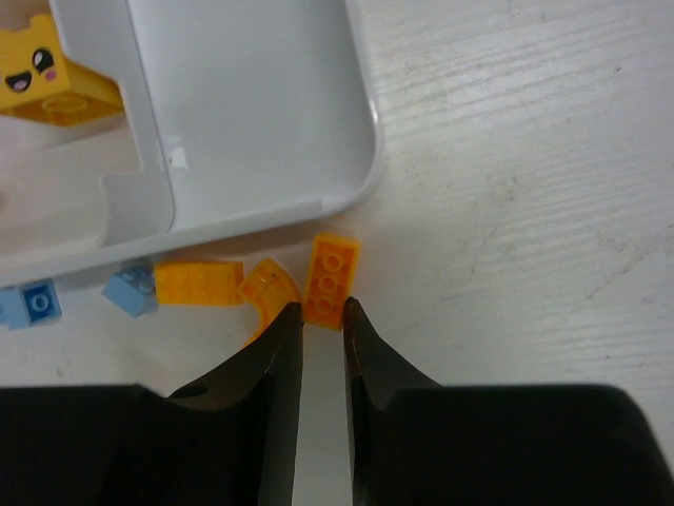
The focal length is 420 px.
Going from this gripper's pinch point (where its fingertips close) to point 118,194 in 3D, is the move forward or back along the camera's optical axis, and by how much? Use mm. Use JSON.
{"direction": "back", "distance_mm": 24}

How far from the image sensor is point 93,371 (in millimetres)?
175

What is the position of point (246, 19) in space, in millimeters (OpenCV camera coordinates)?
(-32, -81, 142)

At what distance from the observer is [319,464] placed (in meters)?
0.17

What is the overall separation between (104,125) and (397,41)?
0.11 meters

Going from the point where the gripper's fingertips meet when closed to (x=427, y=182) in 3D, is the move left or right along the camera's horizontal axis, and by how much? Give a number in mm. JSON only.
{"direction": "right", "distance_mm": 36}

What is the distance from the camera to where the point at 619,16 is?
0.13m

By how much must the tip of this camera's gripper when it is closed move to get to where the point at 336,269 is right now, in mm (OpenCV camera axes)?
(4, -15, -6)

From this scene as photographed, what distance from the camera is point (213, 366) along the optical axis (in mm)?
167

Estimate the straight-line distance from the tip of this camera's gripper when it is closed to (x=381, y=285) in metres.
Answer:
0.02

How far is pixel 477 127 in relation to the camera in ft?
0.46

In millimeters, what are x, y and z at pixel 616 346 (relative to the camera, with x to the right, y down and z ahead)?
(97, 32, 145)

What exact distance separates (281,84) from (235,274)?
69 mm

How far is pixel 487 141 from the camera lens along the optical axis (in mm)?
140

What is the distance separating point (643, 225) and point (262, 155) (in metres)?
0.13

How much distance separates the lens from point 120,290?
15.3 cm

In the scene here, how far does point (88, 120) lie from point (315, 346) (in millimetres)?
118

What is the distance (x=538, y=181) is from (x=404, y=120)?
5.0 centimetres

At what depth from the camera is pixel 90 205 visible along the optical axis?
160 mm

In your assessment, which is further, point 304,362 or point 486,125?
point 304,362

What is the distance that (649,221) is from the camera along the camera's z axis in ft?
0.45

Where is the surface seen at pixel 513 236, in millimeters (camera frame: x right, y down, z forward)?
(60, -7, 144)

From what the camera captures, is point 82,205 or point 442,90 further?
point 82,205

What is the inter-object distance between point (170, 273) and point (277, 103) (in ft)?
0.24
